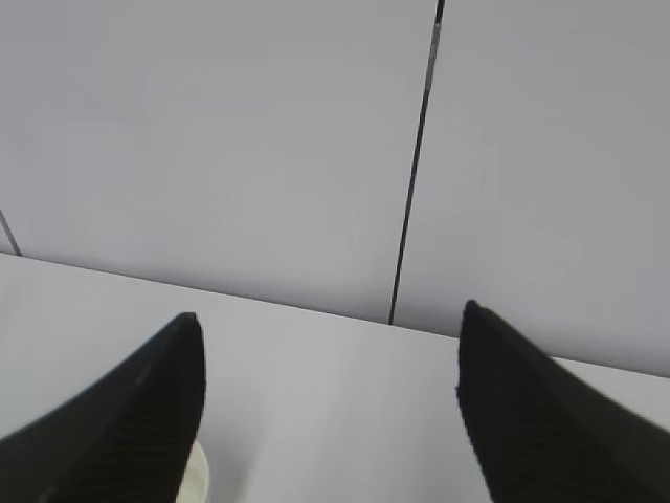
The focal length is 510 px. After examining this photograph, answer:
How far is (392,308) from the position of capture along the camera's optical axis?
503 mm

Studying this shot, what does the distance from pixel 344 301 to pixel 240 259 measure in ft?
0.364

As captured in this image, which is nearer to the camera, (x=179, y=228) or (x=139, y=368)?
(x=139, y=368)

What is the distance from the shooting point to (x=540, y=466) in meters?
0.084

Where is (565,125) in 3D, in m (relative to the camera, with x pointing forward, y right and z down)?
(0.343, 0.151, -0.071)

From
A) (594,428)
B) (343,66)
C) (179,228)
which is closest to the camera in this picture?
(594,428)

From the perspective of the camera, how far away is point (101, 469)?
2.74 inches

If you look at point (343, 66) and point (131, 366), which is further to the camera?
point (343, 66)

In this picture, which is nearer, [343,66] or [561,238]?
[343,66]

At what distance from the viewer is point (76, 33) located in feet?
1.222

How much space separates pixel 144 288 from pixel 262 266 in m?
0.127

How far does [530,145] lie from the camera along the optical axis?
14.10 inches

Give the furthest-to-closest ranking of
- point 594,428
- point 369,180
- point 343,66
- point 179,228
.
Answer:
point 179,228 > point 369,180 > point 343,66 > point 594,428

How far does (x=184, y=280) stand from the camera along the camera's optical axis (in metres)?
0.540

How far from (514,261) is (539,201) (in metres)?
0.065

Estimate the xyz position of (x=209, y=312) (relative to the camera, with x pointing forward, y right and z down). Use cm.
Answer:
(50.2, -12.4, 7.8)

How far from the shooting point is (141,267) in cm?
54.1

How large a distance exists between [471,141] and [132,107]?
0.262m

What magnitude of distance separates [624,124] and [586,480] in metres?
0.321

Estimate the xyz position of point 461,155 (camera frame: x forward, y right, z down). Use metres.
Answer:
(0.374, 0.090, -0.056)

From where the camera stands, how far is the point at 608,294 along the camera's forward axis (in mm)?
436

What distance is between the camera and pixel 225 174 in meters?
0.432

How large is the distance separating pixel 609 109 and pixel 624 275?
15.5 centimetres
